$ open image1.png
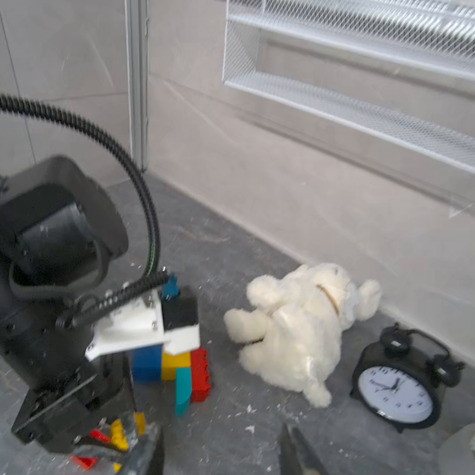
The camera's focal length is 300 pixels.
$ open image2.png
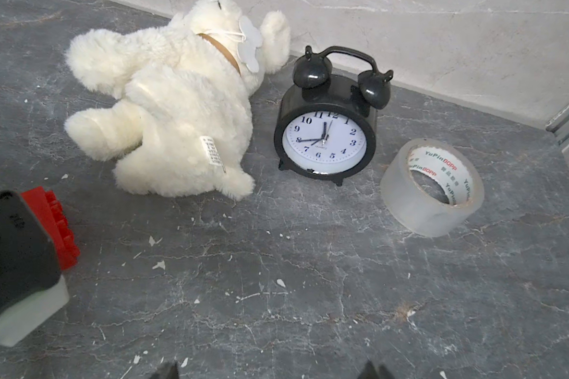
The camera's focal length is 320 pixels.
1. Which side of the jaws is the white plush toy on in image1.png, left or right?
Right
